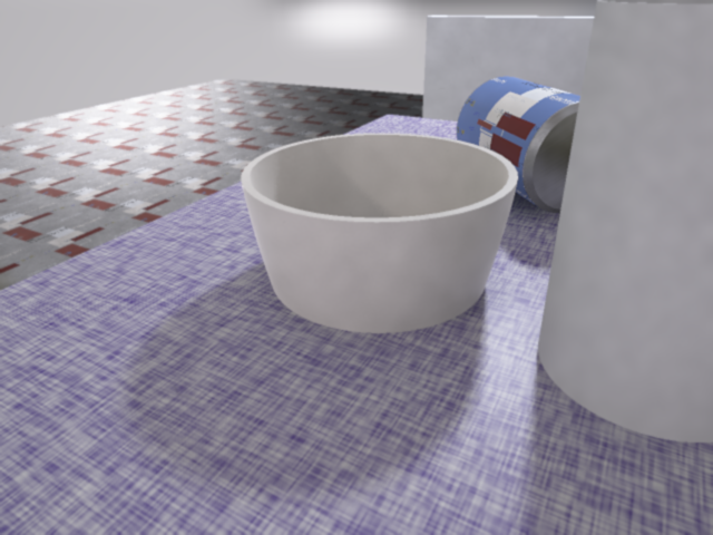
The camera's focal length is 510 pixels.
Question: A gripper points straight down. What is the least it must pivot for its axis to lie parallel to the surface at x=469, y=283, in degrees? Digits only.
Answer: 11

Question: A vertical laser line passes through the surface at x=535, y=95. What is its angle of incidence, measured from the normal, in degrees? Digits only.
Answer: 18

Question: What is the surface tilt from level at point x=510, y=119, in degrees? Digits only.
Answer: 56

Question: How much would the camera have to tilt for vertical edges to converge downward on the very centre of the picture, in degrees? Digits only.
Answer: 61

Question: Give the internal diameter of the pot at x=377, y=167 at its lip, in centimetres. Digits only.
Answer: 12.6

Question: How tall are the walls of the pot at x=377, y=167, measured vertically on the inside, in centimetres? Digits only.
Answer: 5.5

